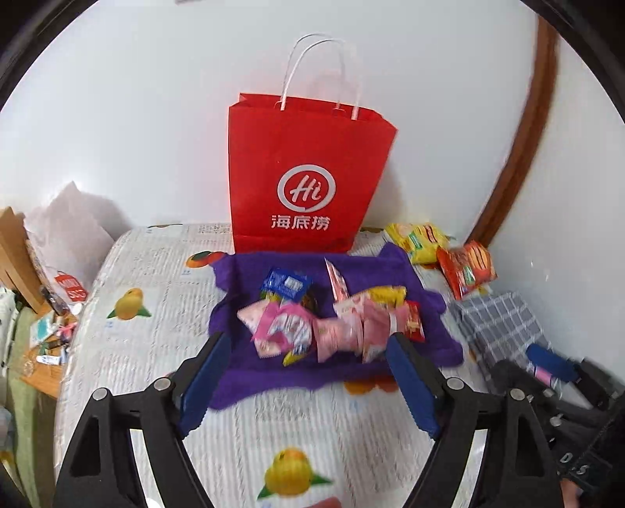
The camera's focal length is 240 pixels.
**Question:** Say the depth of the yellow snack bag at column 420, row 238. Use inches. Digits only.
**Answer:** 19.2

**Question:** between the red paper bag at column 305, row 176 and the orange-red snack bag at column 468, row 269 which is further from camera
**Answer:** orange-red snack bag

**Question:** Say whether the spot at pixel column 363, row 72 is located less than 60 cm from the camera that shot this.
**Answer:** yes

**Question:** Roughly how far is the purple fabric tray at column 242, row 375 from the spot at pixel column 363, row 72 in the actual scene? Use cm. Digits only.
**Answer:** 50.7

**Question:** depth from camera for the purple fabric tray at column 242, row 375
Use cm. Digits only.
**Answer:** 24.6

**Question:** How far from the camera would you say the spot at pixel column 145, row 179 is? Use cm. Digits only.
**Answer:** 38.5

